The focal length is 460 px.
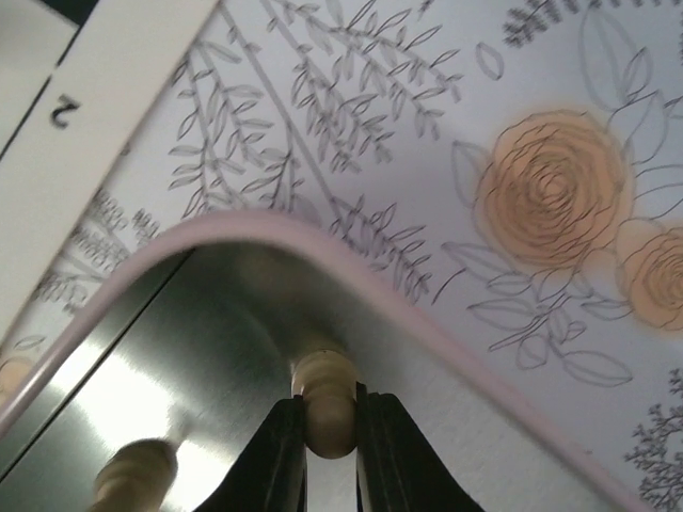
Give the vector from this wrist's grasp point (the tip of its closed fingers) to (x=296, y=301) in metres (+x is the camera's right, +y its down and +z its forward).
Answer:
(-0.010, -0.024, 0.014)

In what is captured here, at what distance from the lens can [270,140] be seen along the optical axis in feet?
0.35

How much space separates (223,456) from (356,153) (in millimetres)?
80

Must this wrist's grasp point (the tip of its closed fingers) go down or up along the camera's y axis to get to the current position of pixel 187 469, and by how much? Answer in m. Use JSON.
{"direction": "down", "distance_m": 0.018}

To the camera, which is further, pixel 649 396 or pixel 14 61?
pixel 649 396

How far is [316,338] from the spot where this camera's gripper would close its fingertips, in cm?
2.2

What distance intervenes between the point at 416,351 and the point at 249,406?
0.04m

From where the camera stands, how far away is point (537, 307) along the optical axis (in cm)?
11.8

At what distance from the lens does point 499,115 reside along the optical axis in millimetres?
112

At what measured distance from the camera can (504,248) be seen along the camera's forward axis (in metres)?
0.12

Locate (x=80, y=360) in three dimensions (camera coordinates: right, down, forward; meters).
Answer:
(-0.062, 0.025, 0.107)

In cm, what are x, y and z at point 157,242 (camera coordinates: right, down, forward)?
(-4.3, -0.3, 10.6)

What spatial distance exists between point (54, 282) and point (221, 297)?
0.128ft

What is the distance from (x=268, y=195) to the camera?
108 mm

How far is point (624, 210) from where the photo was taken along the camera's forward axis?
0.12 metres

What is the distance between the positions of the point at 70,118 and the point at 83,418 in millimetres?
70

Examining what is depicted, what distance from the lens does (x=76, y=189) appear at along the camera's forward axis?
10.2 cm

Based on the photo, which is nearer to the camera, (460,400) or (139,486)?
(139,486)

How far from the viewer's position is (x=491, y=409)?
119mm

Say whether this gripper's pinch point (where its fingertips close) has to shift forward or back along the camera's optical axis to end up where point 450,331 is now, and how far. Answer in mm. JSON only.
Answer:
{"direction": "forward", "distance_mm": 22}

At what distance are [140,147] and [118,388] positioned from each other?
0.187 feet

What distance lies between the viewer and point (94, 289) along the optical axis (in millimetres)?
106

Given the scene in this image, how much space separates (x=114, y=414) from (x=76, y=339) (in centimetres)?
2.0

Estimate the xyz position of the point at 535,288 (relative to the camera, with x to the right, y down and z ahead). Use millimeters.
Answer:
(49, 8, 118)
